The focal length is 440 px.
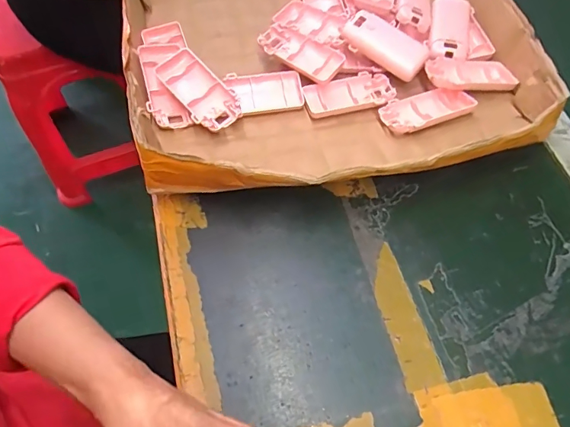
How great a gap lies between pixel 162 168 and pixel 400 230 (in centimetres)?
21.9

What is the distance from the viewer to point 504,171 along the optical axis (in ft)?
1.419

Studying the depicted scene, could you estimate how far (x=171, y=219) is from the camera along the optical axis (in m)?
0.404

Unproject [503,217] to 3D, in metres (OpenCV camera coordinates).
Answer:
(0.205, 0.004, 0.411)

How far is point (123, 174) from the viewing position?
116.1 cm

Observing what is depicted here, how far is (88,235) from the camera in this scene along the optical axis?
1.289m

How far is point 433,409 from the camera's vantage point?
1.082 ft

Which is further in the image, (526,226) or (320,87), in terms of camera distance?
(320,87)

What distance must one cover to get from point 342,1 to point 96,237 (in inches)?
40.71

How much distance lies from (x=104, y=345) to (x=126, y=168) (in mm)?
936

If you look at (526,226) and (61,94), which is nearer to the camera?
(526,226)

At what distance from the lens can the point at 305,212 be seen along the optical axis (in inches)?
16.20

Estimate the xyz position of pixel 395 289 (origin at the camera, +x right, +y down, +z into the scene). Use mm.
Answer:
(96, 65, 378)

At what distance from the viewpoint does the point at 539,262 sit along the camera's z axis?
1.274 feet

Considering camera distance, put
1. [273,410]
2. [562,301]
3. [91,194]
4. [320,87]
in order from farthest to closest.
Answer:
[91,194]
[320,87]
[562,301]
[273,410]

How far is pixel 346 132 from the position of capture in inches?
17.68

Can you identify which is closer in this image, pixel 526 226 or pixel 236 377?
pixel 236 377

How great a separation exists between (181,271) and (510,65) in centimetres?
39.8

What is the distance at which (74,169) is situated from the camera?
1.085 metres

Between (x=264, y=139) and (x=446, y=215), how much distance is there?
19.3 cm

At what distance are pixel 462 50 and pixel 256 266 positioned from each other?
0.328 m

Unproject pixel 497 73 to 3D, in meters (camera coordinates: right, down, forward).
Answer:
(0.234, -0.154, 0.481)

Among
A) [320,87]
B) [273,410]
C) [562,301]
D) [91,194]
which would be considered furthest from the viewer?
[91,194]
